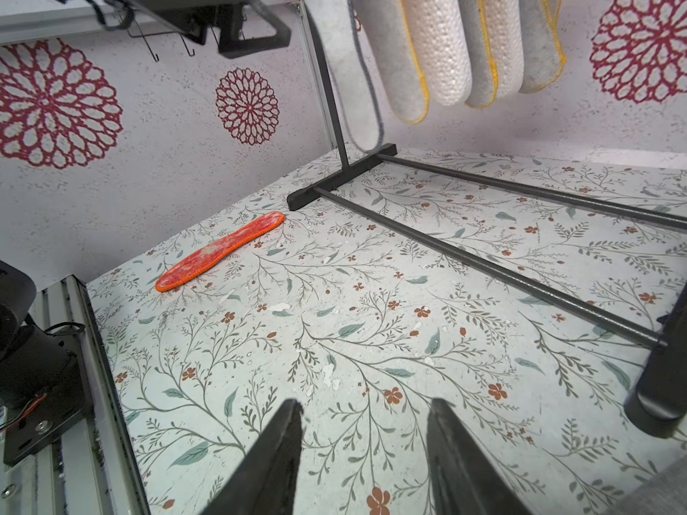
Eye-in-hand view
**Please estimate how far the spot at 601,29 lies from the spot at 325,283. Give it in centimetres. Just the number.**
57.2

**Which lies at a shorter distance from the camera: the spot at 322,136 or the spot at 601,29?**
spot at 601,29

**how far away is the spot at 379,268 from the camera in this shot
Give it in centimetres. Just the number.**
40.2

